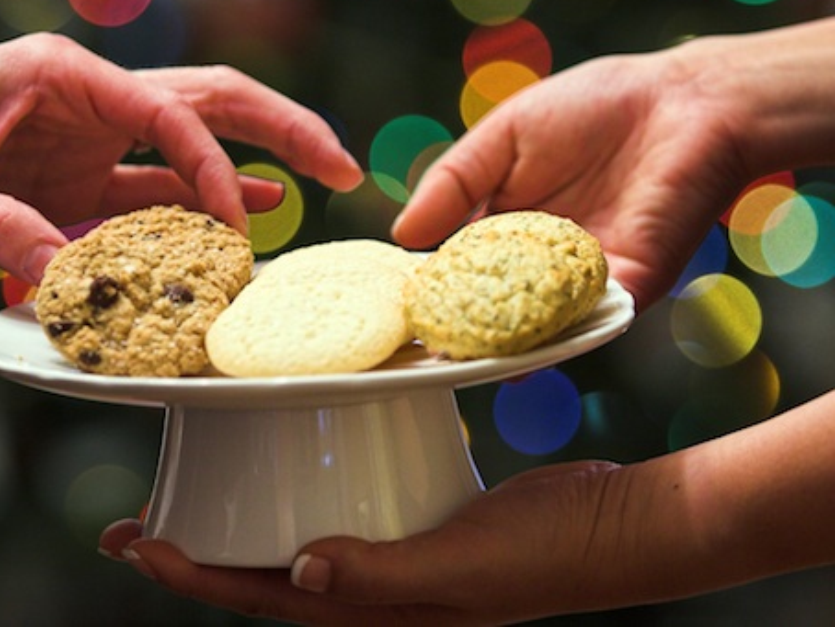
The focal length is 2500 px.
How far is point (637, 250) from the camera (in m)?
1.017
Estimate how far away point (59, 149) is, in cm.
104.5
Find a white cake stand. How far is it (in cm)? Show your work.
Location: (298, 440)
Endpoints: (0, 374), (629, 324)
Apparent span = √((629 - 0)² + (374 - 324)²) = 631 px
True span ≈ 19.5 cm
Depth = focal length · true span / apparent span = 2500 · 19.5 / 631 = 77.3 cm
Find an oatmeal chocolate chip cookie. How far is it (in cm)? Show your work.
Location: (142, 291)
Endpoints: (46, 333), (249, 245)
Apparent span = √((249 - 46)² + (333 - 245)²) = 221 px
True span ≈ 7.1 cm
Depth = focal length · true span / apparent span = 2500 · 7.1 / 221 = 80.3 cm
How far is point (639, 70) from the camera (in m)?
1.061
